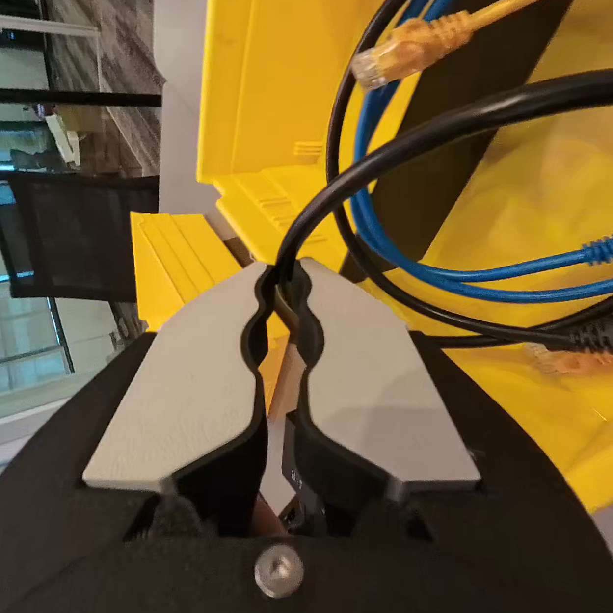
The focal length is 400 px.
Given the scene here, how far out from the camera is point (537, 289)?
0.22 m

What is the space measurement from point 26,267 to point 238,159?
1.10 metres

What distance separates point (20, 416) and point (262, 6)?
16.770 feet

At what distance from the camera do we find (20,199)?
3.076 feet

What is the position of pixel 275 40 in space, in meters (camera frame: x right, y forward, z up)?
(-0.021, 0.249, 0.171)

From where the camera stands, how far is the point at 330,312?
101mm

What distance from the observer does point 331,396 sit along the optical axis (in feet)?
0.26

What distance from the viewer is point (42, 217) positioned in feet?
3.24

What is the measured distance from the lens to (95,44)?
3431 millimetres

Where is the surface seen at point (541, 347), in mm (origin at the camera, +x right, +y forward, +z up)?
(121, 215, -21)

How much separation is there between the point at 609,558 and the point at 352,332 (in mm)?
56

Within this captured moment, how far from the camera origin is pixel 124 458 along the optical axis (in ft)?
0.21

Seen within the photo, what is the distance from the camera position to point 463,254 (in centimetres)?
24.5

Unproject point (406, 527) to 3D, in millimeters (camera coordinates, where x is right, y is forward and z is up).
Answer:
(15, 61, -33)

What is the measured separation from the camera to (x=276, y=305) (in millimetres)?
403
